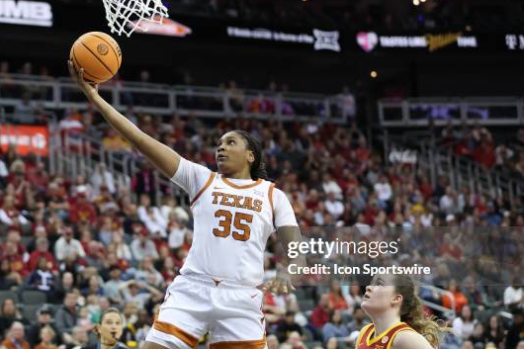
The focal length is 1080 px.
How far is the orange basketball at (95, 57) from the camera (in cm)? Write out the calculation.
Edge pixels: (69, 57), (121, 57)
True size ≈ 30.3 cm
Apparent size = 121 - 69 = 52 px
Depth = focal length · true size / apparent size = 1080 · 30.3 / 52 = 629.3 cm
